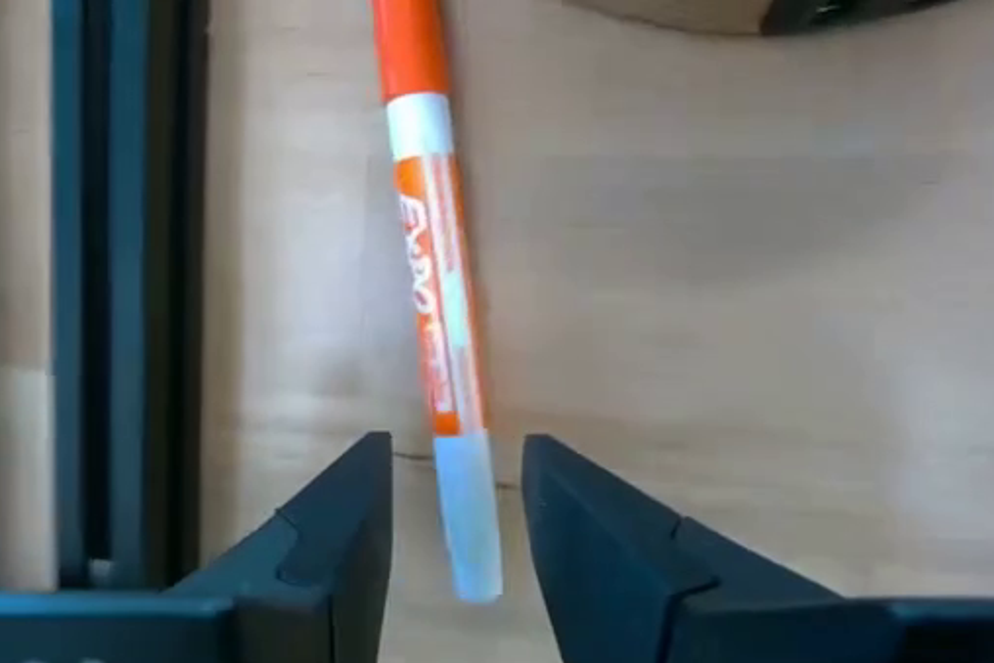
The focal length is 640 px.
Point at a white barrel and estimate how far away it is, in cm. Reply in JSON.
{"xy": [435, 294], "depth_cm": 10.7}
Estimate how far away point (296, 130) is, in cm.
12.0
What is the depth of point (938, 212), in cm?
9.9
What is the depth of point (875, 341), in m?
0.103
